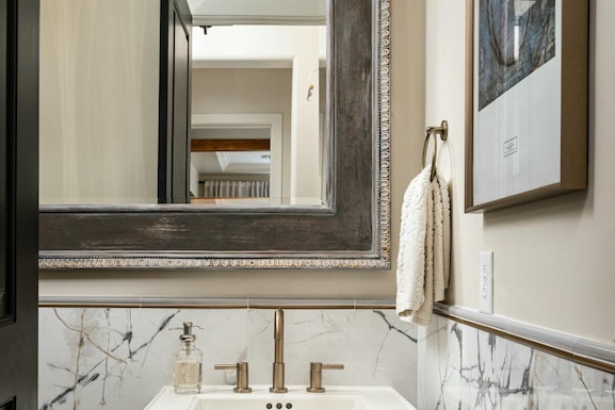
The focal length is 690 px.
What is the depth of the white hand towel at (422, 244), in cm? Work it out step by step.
Opposite edges: (426, 165), (422, 325)
Actual span ≈ 37.1 cm
Apparent span = √((426 − 422)² + (325 − 165)²) = 160 px
Depth = focal length × actual span ÷ apparent span = 690 × 37.1 ÷ 160 = 160.0 cm
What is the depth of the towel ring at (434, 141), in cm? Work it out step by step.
Opposite edges: (443, 120), (432, 180)
Actual span ≈ 14.6 cm
Apparent span = √((443 − 432)² + (180 − 120)²) = 61 px
Depth = focal length × actual span ÷ apparent span = 690 × 14.6 ÷ 61 = 165.1 cm
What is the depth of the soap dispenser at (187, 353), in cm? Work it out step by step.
Opposite edges: (187, 321), (187, 394)
Actual span ≈ 18.6 cm
Apparent span = 394 − 321 = 73 px
Depth = focal length × actual span ÷ apparent span = 690 × 18.6 ÷ 73 = 175.8 cm
